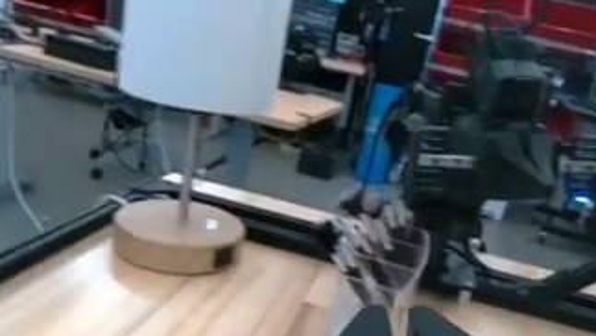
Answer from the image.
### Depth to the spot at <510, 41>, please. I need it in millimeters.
568

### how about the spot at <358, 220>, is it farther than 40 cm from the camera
Yes.

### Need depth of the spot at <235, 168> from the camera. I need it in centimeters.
230.8

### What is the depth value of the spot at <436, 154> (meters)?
0.541

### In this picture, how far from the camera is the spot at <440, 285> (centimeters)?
67.8

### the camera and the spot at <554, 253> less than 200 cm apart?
No.

